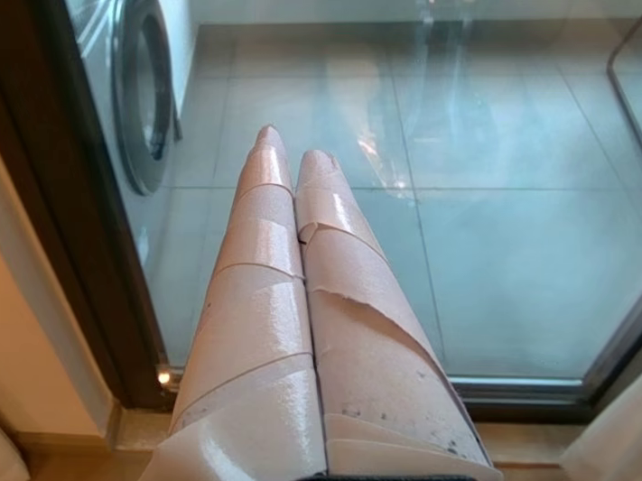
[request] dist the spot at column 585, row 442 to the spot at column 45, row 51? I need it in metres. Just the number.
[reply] 1.095
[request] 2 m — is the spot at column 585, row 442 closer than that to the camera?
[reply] yes
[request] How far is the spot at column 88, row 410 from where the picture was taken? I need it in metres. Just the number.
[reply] 1.043
